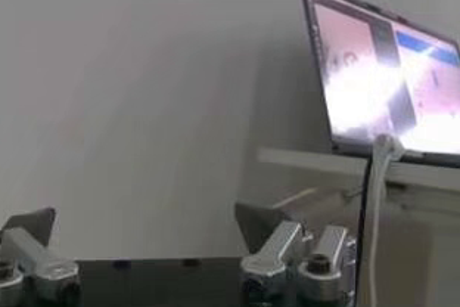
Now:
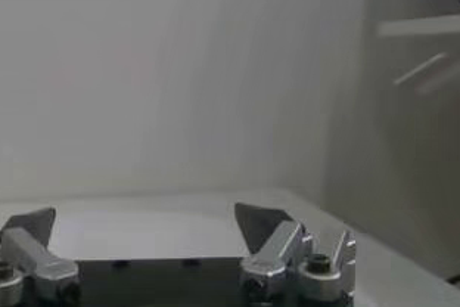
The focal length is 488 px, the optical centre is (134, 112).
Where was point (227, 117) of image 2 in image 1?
[100, 221]
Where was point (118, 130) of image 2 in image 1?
out of view
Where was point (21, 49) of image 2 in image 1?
out of view
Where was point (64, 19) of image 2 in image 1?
out of view
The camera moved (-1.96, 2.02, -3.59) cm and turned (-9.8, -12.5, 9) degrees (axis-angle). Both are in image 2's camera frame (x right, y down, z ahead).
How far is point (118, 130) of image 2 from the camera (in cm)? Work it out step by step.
In image 1: out of view, so can't triangulate
Depth by eye ≈ 64.7 cm
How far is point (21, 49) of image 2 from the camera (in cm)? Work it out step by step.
In image 1: out of view, so can't triangulate
Depth by eye ≈ 61.6 cm
